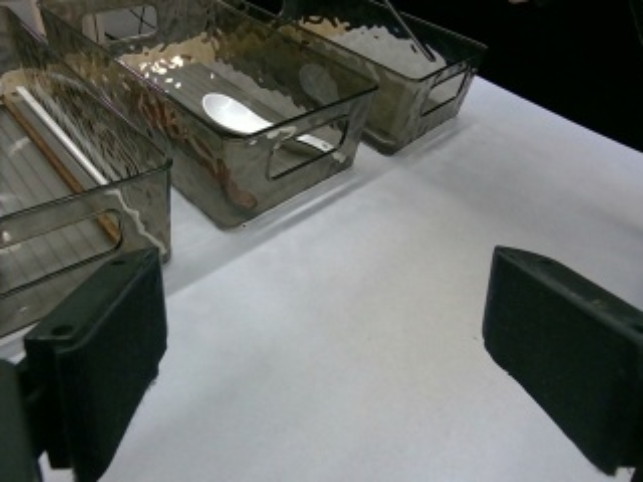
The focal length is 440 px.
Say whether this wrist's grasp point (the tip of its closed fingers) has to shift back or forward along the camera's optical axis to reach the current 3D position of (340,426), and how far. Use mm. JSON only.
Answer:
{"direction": "forward", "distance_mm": 111}

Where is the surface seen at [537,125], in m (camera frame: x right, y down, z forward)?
(0.256, -0.137, 0.535)

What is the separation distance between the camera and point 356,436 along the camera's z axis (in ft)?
0.73

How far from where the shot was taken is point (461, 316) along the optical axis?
0.968ft

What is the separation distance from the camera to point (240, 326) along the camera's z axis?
254 millimetres

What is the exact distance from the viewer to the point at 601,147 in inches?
20.74

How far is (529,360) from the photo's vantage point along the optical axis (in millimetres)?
88

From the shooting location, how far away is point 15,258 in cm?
25.2

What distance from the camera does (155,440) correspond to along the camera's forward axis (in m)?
0.20

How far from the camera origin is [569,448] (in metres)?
0.24

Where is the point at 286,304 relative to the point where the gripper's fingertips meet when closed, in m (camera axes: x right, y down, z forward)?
(-0.024, 0.032, 0.159)

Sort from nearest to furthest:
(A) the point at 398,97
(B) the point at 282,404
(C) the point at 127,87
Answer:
(B) the point at 282,404, (C) the point at 127,87, (A) the point at 398,97

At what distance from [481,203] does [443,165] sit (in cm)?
5.7

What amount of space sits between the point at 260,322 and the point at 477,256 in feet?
0.59

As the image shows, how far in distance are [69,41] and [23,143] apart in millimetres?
91

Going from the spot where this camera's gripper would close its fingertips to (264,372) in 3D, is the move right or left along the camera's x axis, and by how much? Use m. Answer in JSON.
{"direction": "left", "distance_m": 0.033}

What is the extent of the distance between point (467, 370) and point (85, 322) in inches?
9.62

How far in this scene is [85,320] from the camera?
0.216ft

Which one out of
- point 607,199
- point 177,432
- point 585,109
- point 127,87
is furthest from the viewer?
point 585,109

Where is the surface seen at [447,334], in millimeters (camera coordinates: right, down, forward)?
(79, 59, 282)

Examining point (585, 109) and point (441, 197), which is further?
point (585, 109)

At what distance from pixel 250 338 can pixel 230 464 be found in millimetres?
69

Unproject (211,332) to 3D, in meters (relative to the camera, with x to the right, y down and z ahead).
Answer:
(-0.063, 0.053, 0.247)

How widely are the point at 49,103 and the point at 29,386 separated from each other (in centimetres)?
35.7

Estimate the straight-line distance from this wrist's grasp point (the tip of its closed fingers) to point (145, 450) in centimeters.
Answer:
14.7

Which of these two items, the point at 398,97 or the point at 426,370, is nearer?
the point at 426,370

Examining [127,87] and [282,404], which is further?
[127,87]
